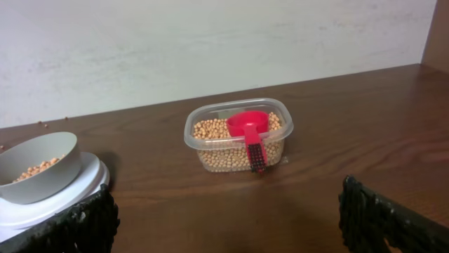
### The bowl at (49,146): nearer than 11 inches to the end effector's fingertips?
No.

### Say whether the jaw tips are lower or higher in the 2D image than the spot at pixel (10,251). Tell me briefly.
In the 2D image, the jaw tips appear higher than the spot at pixel (10,251).

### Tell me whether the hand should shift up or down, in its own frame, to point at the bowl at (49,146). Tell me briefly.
It's down.

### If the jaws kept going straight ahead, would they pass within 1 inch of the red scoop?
No.

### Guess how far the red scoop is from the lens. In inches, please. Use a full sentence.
The estimated depth of the red scoop from the camera is 13.7 inches.

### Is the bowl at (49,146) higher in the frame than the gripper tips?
Yes.

